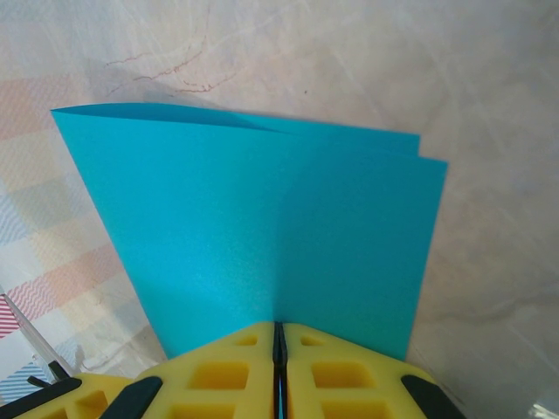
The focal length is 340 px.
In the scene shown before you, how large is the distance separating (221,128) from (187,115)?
1.4 centimetres

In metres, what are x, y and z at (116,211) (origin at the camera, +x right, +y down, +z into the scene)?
(-0.051, 0.000, 0.111)

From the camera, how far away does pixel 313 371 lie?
0.069 metres

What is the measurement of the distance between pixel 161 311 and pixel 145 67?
0.090 metres

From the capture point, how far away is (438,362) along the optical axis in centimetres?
6.5

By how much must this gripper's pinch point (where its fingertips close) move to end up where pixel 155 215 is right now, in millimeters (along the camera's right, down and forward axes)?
(-36, -34, 6)

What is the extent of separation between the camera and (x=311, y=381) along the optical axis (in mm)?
62

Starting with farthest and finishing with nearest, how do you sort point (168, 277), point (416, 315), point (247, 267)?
point (168, 277) > point (247, 267) > point (416, 315)

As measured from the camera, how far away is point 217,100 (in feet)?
0.239

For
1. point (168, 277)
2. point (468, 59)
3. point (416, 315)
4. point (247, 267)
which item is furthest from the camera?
point (168, 277)

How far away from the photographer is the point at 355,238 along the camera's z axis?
0.064 meters

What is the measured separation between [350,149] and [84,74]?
9.1cm

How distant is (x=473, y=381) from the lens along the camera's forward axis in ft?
0.201

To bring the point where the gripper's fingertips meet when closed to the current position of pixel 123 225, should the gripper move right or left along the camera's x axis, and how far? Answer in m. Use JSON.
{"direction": "left", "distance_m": 0.052}

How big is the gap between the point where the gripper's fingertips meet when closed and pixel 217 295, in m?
0.023

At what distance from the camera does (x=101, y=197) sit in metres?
0.111

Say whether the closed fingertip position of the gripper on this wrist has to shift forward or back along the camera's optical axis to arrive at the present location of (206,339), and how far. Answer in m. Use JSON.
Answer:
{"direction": "forward", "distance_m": 0.029}

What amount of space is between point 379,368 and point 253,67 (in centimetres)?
6.2

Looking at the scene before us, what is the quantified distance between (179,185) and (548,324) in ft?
0.252

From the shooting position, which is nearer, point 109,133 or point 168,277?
point 109,133

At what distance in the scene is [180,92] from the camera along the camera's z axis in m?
0.079

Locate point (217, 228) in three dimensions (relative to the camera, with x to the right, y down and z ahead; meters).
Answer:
(-0.015, 0.004, 0.086)

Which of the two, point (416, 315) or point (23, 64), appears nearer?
point (416, 315)

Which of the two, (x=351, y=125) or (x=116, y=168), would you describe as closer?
(x=351, y=125)

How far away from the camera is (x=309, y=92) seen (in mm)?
58

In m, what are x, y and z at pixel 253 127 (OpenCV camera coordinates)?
(-0.004, -0.016, 0.068)

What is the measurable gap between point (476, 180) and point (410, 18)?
0.93 inches
